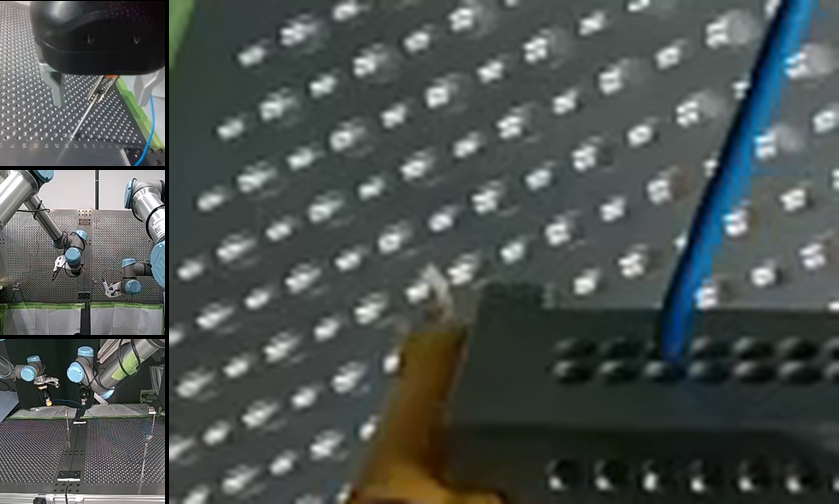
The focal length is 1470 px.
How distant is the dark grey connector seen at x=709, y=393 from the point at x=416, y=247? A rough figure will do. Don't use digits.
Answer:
Two hundred fifty-seven millimetres
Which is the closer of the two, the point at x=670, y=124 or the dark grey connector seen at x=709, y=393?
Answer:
The dark grey connector seen at x=709, y=393
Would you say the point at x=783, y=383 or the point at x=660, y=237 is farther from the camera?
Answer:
The point at x=660, y=237
